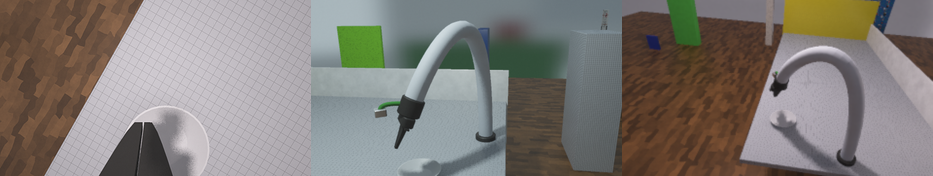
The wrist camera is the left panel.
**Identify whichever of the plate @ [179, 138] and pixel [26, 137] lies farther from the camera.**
pixel [26, 137]

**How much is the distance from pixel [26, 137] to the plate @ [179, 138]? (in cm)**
122

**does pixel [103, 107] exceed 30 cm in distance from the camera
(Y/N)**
N

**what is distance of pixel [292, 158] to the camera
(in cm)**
23

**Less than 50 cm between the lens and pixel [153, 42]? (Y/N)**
Y

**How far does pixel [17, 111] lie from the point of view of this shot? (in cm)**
91

